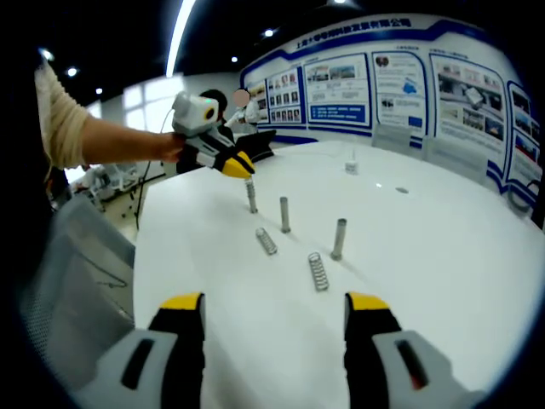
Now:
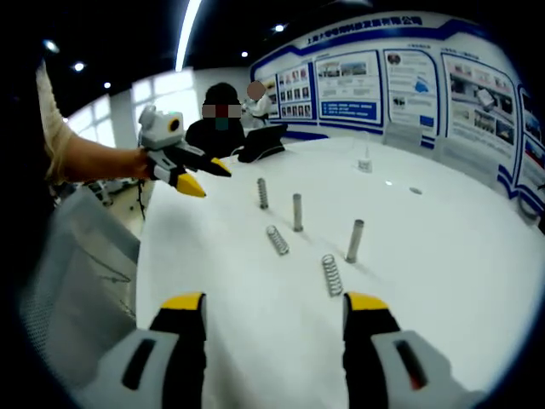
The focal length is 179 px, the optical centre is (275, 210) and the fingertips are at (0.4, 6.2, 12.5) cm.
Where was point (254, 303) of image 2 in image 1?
[245, 301]
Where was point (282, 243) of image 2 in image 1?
[271, 243]
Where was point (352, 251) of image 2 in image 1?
[337, 249]
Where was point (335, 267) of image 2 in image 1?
[321, 265]
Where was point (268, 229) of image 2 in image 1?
[257, 231]
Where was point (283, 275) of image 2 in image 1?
[272, 275]
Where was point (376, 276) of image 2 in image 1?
[363, 273]
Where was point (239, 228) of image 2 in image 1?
[230, 231]
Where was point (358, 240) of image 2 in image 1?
[342, 238]
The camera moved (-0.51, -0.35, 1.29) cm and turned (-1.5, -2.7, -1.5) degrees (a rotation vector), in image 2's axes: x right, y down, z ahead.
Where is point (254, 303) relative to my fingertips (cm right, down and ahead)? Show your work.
Match in image 1: (245, 301)
Lens distortion: small
Corrected for the turn = (245, 301) rotated by (1.5, 2.7, 1.5) degrees = (252, 294)
Parallax in y = 294 − 303 = -9 px, too small to triangulate
Depth ≈ 16.8 cm
Right of the camera ≈ -2.2 cm
Down from the camera ≈ 9.7 cm
Offset = (right, down, depth) − fingertips = (-2.2, 9.7, 16.8) − (0.4, 6.2, 12.5) = (-2.6, 3.5, 4.3) cm
Between the fingers? no
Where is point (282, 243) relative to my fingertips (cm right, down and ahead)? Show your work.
Match in image 1: (271, 243)
Lens distortion: small
Corrected for the turn = (271, 243) rotated by (1.5, 2.7, 1.5) degrees = (279, 238)
Parallax in y = 238 − 243 = -5 px, too small to triangulate
Depth ≈ 23.5 cm
Right of the camera = (x − centre x) × depth / focal length = (282 − 275) × 23.5 / 179 = 0.9 cm
Down from the camera = (y − centre y) × depth / focal length = (243 − 210) × 23.5 / 179 = 4.3 cm
Offset = (right, down, depth) − fingertips = (0.9, 4.3, 23.5) − (0.4, 6.2, 12.5) = (0.5, -1.9, 11.0) cm
Between the fingers? no
